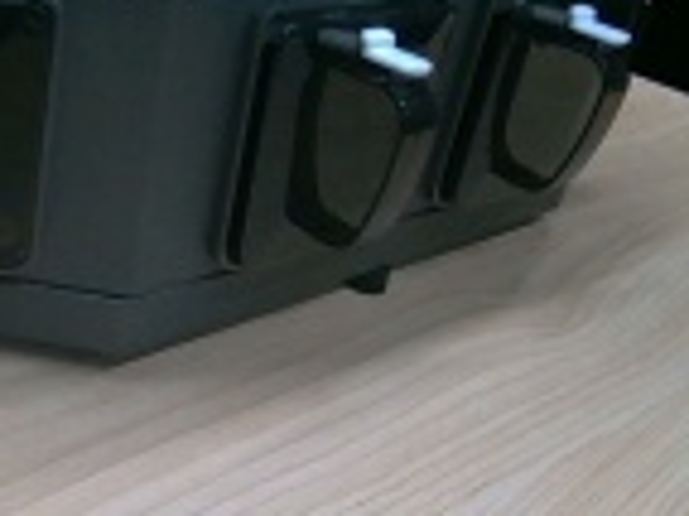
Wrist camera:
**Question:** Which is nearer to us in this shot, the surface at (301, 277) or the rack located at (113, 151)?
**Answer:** the rack located at (113, 151)

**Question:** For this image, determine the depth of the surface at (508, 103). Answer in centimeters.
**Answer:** 46.0 cm

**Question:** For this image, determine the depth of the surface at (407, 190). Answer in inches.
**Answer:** 14.9 in

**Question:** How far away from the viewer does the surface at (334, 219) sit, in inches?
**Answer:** 15.0 in

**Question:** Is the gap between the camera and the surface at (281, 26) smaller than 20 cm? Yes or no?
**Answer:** no

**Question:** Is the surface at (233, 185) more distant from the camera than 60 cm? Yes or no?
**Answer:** no

